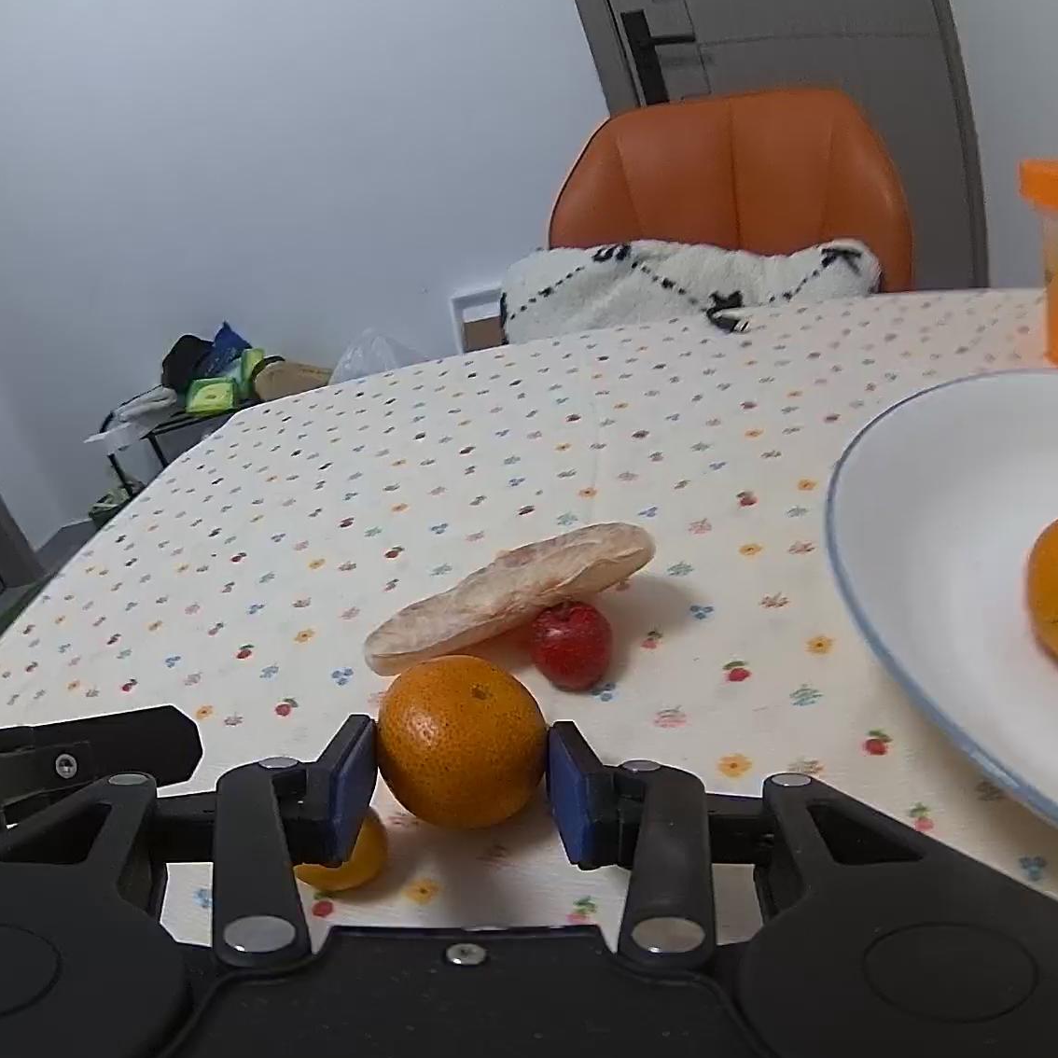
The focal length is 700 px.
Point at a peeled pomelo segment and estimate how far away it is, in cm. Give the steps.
Pixel: (509, 587)
Opposite edges: (363, 650), (649, 534)
Apparent size = sqrt((649 - 363)^2 + (650 - 534)^2) = 309 px
Physical size ≈ 8.7 cm
Distance = focal length * physical size / apparent size = 700 * 8.7 / 309 = 19.7 cm
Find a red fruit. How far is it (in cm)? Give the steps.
Pixel: (572, 642)
Opposite edges: (570, 603), (570, 691)
Apparent size = 691 - 603 = 88 px
Physical size ≈ 2.4 cm
Distance = focal length * physical size / apparent size = 700 * 2.4 / 88 = 19.1 cm
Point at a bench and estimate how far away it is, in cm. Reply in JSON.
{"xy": [353, 473], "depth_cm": 36.1}
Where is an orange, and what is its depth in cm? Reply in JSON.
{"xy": [458, 740], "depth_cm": 12.7}
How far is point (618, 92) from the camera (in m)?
1.24
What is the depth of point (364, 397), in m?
0.47
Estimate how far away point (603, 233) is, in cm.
80.0
